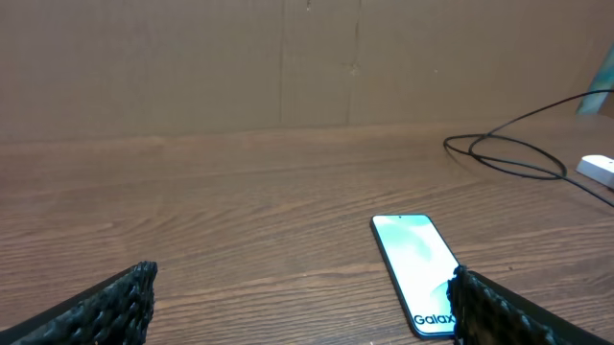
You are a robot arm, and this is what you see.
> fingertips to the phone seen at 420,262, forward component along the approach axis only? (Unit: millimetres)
179 millimetres
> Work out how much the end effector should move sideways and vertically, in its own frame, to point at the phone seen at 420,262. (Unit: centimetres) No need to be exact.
12 centimetres right; 15 centimetres down
